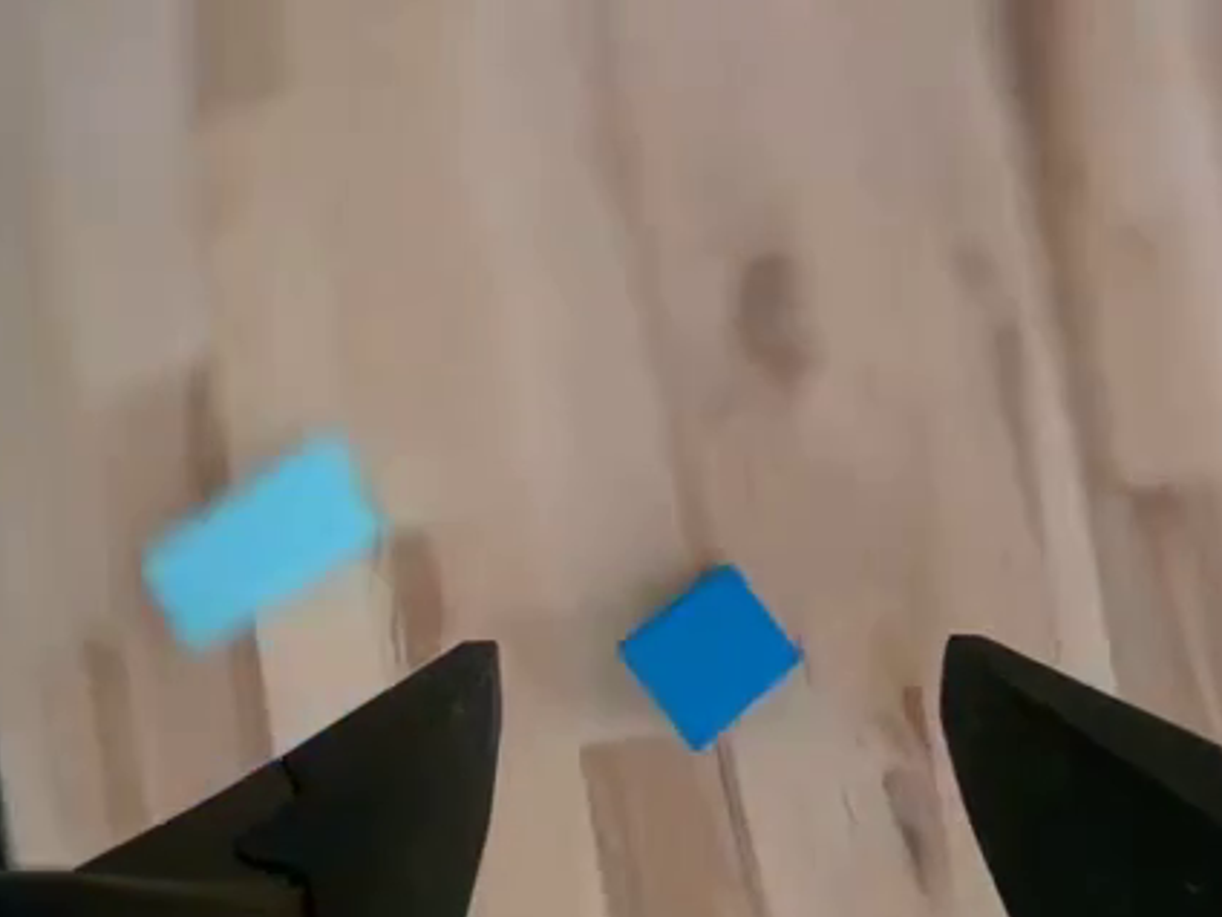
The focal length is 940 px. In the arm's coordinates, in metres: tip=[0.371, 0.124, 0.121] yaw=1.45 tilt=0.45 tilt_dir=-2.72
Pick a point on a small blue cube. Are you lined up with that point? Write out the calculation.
Small blue cube: at (710, 656)
Where the gripper would land: (811, 601)
Error right in the image ~ -0.024 m
Error up in the image ~ -0.013 m
Image right, in the arm's axes = (cos(yaw), sin(yaw)) = (cos(1.45), sin(1.45)) = (0.121, 0.993)
Image up, in the arm's axes = (-sin(yaw), cos(yaw)) = (-0.993, 0.121)
Move = error right * image right + error up * image up = -0.024 * (0.121, 0.993) + (-0.013) * (-0.993, 0.121) = (0.010, -0.025) m
Goal = tip + move = (0.371, 0.124) + (0.010, -0.025) = (0.381, 0.099) m
Length of the move = sqrt(0.010**2 + (-0.025)**2) = 0.027 m
Lined up (within 0.02 m)? 0.027 >= 0.02, so no
